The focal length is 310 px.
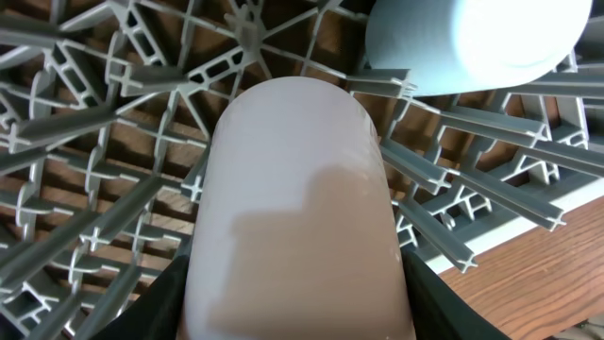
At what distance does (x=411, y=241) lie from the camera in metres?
0.256

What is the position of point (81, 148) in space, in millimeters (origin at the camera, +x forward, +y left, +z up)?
(213, 153, 14)

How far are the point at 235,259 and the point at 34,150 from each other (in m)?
0.207

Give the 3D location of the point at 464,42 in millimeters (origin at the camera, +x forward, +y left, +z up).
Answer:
(119, -65, 49)

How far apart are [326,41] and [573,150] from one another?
179mm

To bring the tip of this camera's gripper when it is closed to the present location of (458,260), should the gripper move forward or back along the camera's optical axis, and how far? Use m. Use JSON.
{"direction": "forward", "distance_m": 0.073}

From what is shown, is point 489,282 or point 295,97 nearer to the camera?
point 295,97

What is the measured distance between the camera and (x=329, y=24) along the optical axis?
20.6 cm

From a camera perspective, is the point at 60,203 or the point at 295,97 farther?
the point at 60,203

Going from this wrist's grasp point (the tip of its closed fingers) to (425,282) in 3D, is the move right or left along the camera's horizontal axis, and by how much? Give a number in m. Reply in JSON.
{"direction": "right", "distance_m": 0.035}

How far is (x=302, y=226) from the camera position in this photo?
7.7cm

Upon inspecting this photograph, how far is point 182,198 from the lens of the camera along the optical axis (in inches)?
9.40

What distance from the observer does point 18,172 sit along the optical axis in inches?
8.43

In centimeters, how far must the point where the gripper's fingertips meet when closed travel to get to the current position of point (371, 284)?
2.8

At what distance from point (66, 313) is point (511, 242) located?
37.3 centimetres

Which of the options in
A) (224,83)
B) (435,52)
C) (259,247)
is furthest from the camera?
(224,83)

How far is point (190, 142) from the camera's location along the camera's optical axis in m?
0.209

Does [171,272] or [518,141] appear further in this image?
[518,141]

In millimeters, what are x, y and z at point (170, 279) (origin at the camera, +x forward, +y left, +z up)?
(84, 36, -30)

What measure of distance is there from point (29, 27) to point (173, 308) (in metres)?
0.179

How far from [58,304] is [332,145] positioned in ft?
0.849

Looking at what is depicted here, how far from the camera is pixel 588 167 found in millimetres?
189

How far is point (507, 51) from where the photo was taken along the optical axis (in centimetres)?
11.9

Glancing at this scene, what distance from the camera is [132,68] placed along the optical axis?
125 millimetres

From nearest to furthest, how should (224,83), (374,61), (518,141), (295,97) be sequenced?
(295,97) < (518,141) < (374,61) < (224,83)

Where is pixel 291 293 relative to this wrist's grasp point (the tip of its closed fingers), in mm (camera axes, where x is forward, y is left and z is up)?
(-26, 2, 7)

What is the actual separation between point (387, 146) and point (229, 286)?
0.162 m
